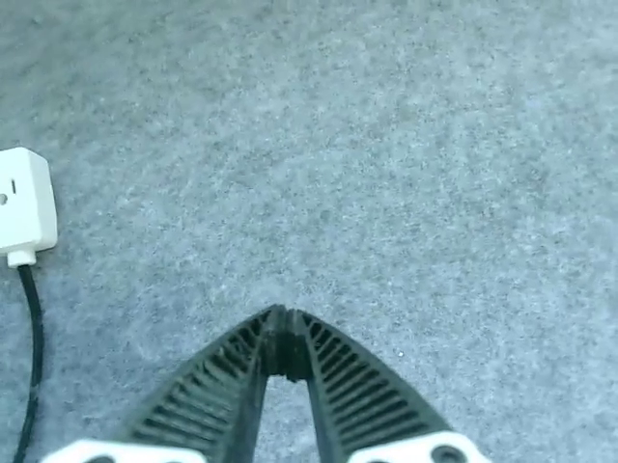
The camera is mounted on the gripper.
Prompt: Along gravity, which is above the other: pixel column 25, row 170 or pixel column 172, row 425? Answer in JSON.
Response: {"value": "pixel column 172, row 425"}

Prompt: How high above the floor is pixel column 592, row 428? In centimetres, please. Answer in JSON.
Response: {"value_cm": 0.0}

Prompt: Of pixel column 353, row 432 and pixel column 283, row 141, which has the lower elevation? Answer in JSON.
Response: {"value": "pixel column 283, row 141"}

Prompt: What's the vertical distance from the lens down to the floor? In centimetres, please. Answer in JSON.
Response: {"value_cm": 21.8}

